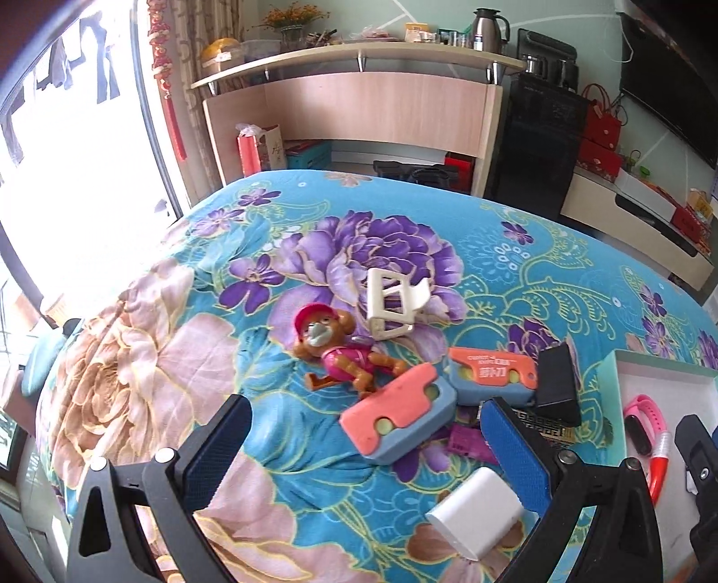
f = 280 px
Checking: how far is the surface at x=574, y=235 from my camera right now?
approximately 30.4 centimeters
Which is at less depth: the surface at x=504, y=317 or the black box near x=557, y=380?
the black box near x=557, y=380
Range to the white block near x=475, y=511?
approximately 11.0 centimeters
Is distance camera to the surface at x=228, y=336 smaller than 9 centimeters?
no
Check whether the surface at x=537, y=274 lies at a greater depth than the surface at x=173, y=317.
yes
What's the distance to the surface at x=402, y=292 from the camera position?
approximately 21.4 centimeters
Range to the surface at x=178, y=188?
approximately 109.9 centimeters
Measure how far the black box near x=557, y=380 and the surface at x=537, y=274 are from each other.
approximately 15.0 centimeters
